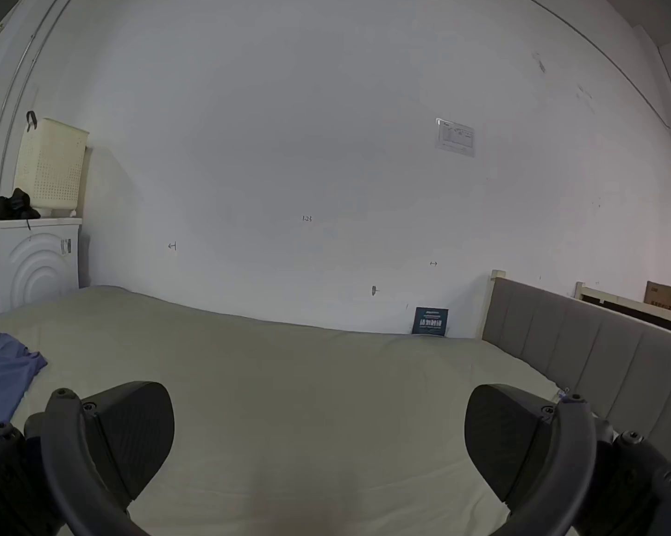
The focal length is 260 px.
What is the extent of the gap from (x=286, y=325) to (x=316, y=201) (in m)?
0.543

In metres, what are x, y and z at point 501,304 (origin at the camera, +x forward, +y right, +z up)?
(1.032, 0.744, -0.172)

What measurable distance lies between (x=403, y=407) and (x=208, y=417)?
1.498 ft

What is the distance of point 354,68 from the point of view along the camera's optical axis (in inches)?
40.62

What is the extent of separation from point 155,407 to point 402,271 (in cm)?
116.2

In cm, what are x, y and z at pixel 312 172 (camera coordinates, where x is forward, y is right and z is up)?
(109.2, -9.9, 41.4)

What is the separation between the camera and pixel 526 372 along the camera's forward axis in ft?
2.332

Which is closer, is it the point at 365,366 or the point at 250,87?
the point at 365,366

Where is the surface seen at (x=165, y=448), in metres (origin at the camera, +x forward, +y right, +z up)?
(0.066, -0.059, -0.066)

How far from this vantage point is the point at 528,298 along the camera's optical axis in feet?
2.817

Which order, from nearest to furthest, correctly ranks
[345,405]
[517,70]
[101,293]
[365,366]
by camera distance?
[345,405]
[365,366]
[101,293]
[517,70]

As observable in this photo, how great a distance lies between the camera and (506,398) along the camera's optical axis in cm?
6.7

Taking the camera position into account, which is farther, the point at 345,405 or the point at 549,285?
the point at 549,285

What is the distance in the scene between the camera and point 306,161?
42.69 inches

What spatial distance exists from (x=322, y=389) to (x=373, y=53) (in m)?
1.460

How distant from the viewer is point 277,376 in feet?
2.196

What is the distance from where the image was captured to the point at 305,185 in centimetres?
109.8

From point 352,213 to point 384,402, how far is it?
775 mm

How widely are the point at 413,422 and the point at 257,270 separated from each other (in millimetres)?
870

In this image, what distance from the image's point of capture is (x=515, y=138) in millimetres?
1124

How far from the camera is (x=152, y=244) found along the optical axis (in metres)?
1.081

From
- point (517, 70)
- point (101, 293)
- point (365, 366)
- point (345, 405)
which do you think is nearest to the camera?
point (345, 405)

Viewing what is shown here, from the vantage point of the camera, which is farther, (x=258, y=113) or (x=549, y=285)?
(x=549, y=285)
